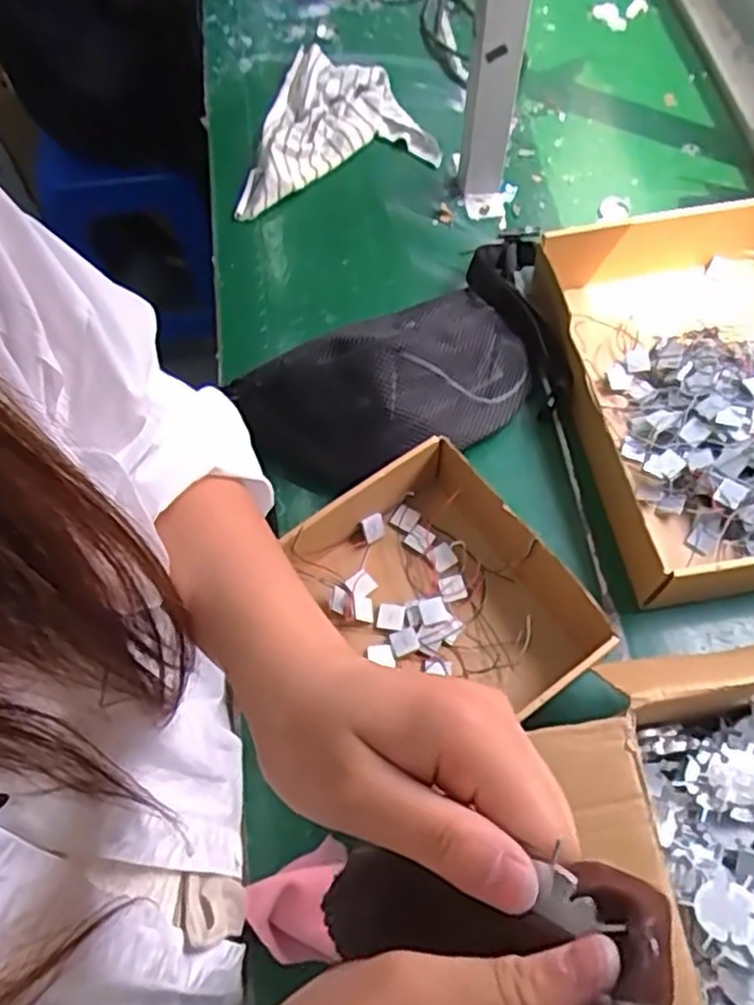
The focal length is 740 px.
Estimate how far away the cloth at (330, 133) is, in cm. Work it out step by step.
Opposite edges: (234, 210), (441, 153)
Physical span: about 24.2 cm
Apparent span = sqrt((441 - 234)^2 + (210 - 153)^2) = 215 px
Distance from the camera = focal length * physical span / apparent span = 740 * 24.2 / 215 = 83.3 cm
